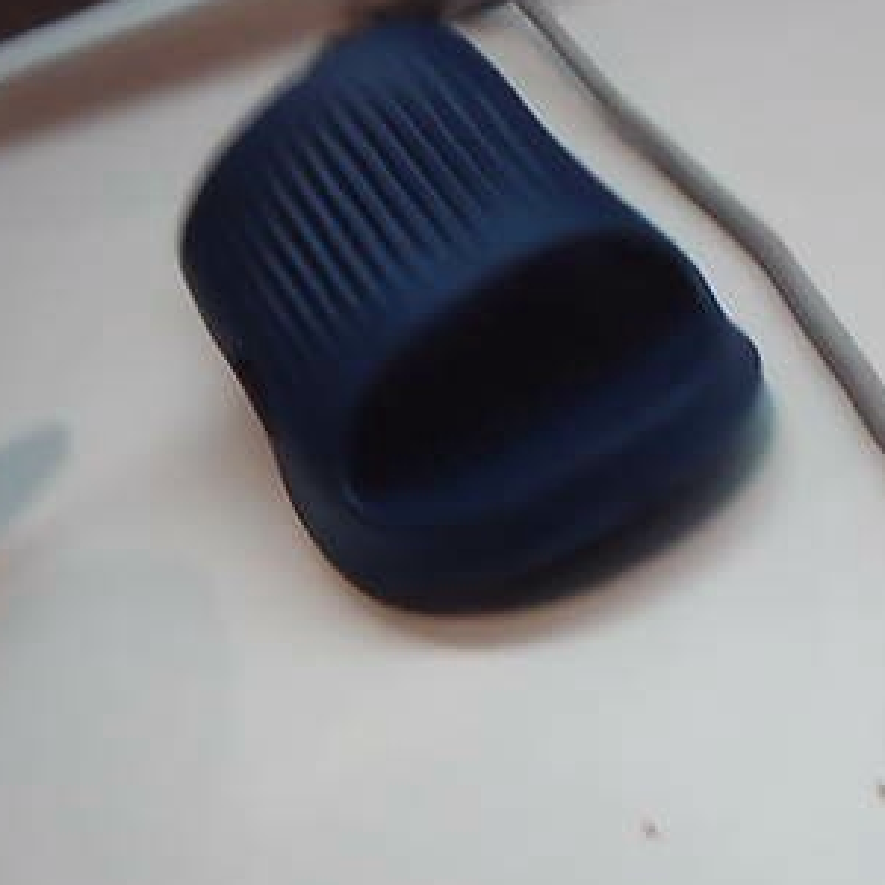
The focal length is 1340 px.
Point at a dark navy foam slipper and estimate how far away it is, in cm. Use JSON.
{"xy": [485, 361], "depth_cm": 32.6}
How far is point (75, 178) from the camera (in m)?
0.635
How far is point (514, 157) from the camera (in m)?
0.317
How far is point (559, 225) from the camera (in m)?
0.303
